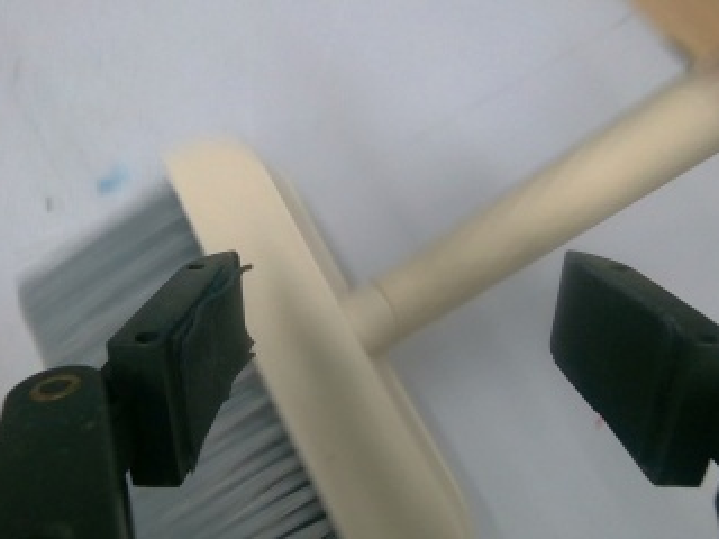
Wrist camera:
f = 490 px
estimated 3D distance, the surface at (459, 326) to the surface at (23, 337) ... 0.156 metres
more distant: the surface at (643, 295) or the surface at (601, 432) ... The surface at (601, 432)
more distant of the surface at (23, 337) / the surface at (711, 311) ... The surface at (711, 311)
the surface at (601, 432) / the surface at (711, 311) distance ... 0.079 metres
